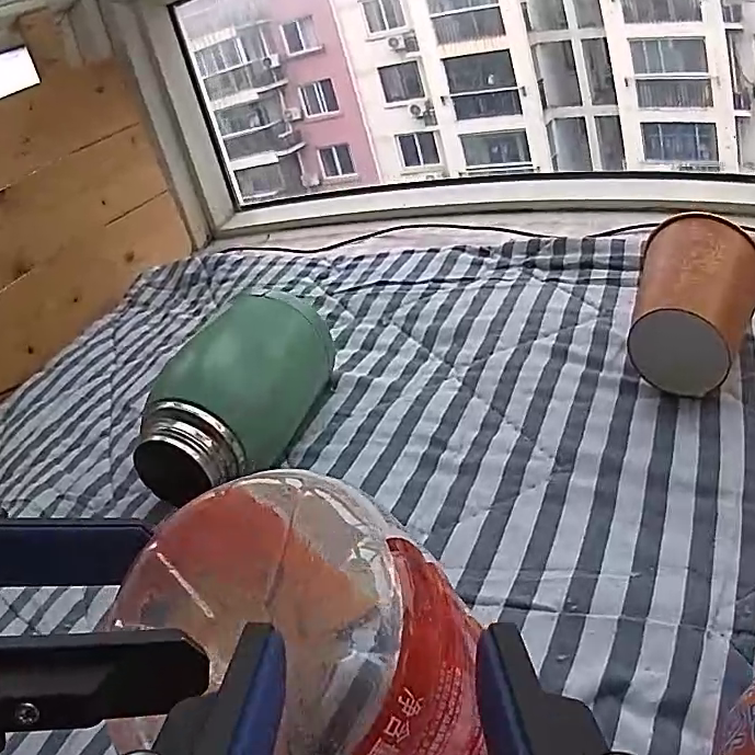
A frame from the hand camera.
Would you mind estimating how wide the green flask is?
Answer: 75 mm.
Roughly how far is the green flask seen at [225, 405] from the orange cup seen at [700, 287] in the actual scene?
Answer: 235 mm.
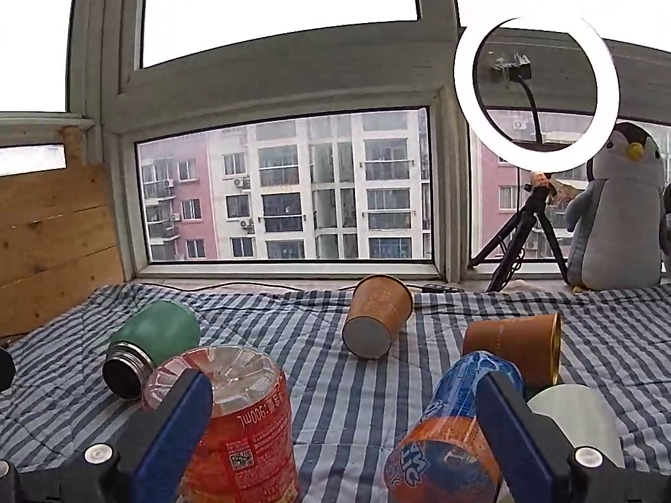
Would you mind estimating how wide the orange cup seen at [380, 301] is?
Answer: 60 mm.
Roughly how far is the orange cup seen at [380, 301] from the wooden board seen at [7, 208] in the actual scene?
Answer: 634 mm.
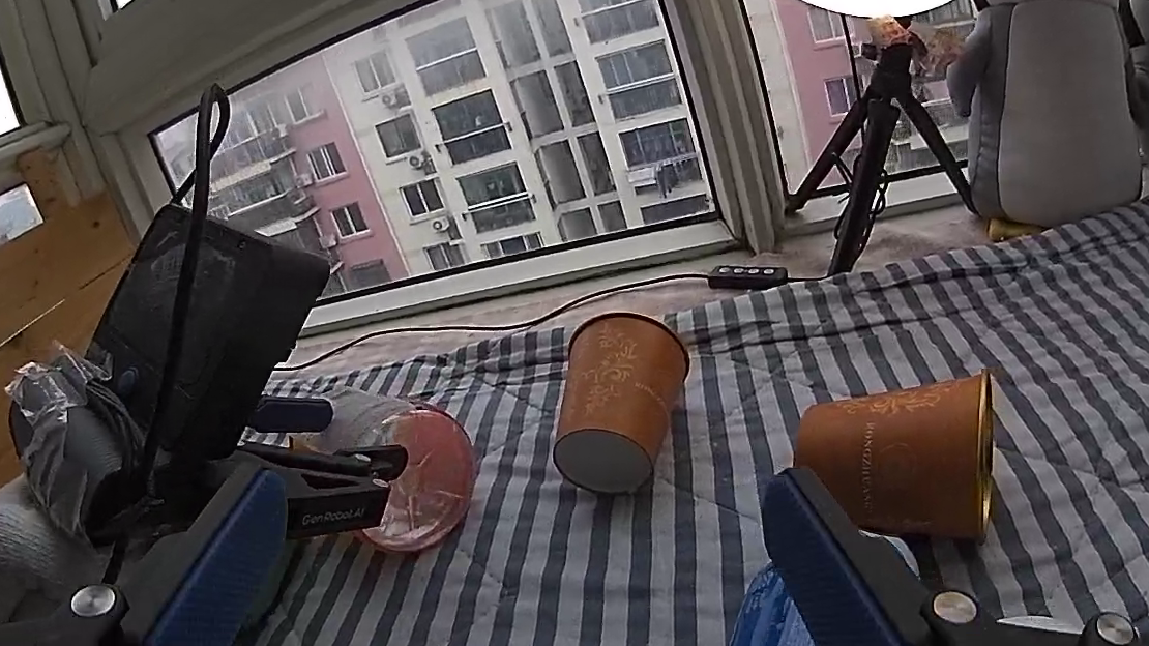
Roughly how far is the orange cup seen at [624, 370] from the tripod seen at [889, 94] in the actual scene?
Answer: 304 mm.
